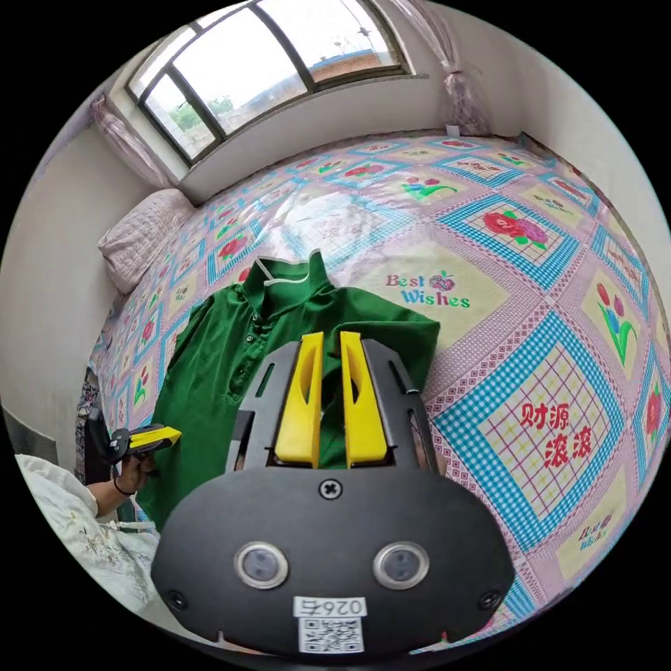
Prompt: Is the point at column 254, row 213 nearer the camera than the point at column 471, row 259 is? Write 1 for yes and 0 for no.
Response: 0

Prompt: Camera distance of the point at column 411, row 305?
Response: Approximately 31.2 cm.

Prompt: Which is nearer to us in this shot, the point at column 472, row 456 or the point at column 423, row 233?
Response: The point at column 472, row 456.

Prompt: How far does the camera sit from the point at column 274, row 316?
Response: Approximately 38.9 cm.

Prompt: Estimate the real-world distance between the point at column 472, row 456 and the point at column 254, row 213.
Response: Approximately 109.2 cm.

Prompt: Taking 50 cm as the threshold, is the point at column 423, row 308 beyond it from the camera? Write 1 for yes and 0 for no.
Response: 0

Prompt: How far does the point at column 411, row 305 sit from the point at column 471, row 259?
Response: Approximately 16.4 cm.

